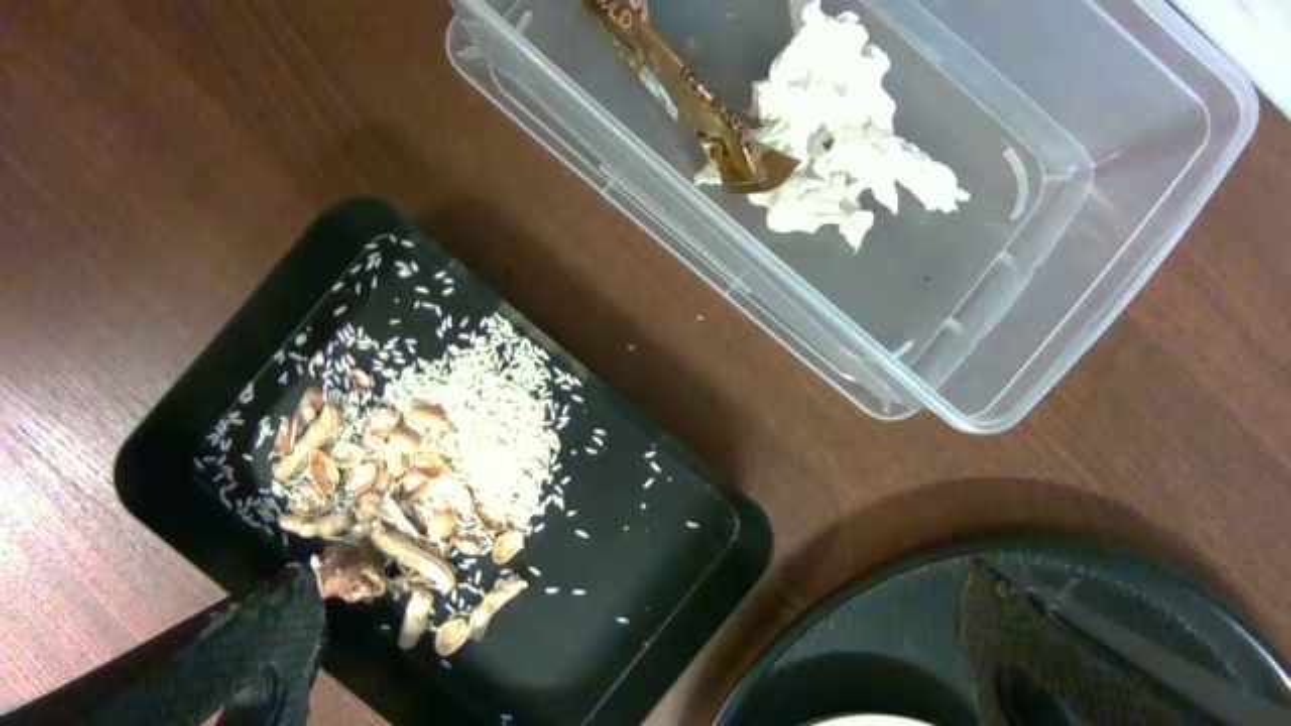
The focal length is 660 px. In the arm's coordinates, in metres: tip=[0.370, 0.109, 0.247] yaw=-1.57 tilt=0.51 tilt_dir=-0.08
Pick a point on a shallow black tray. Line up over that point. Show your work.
Shallow black tray: at (567, 666)
Spot straight below the gripper: (623, 456)
Offset right in the image ≈ -0.028 m
Offset up in the image ≈ -0.110 m
Image right, in the arm's axes = (cos(yaw), sin(yaw)) = (cos(-1.57), sin(-1.57)) = (0.001, -1.000)
Image up, in the arm's axes = (-sin(yaw), cos(yaw)) = (1.000, 0.001)
Move = offset right × image right + offset up × image up = -0.028 × (0.001, -1.000) + (-0.110) × (1.000, 0.001) = (-0.110, 0.028) m
Goal = tip + move = (0.370, 0.109) + (-0.110, 0.028) = (0.260, 0.137) m
Length of the move = √((-0.110)² + 0.028²) = 0.114 m
Lined up before the move (within 0.02 m)? 0.114 ≥ 0.02, so no
